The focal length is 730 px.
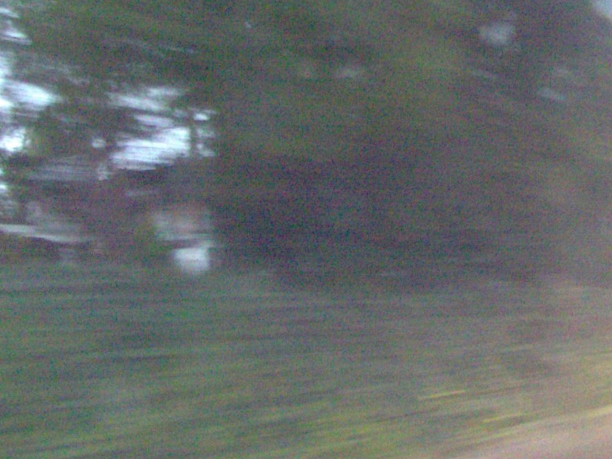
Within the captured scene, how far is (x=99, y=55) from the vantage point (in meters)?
3.19

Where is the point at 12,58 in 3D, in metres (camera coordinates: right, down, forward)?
(-1.19, -0.67, 3.14)

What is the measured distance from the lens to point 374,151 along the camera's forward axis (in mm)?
4971

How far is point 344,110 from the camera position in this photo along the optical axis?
4.18 m

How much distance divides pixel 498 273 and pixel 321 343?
179cm

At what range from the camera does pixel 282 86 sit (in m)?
3.66

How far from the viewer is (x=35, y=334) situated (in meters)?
3.59

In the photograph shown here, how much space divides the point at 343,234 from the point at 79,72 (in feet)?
7.04

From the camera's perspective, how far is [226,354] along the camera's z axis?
4230 mm

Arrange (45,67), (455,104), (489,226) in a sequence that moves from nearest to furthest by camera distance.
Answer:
(45,67) < (455,104) < (489,226)

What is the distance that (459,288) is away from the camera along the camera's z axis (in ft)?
18.0

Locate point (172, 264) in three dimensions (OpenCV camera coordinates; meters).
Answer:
(-0.73, 0.19, 4.08)

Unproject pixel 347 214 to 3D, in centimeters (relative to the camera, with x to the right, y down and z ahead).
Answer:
(29, -10, 501)

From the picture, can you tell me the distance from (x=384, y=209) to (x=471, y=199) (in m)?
0.83

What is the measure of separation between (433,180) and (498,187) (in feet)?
1.87

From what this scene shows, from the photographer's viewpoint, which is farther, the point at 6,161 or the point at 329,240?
the point at 6,161

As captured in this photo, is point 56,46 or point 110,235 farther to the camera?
point 110,235

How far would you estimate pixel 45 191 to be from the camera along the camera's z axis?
9.34 m

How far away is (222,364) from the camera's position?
414 cm

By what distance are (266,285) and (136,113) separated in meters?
1.34

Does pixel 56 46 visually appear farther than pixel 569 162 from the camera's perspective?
No

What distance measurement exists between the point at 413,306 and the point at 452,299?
36 cm

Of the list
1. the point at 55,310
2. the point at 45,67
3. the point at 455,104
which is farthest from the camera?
the point at 455,104
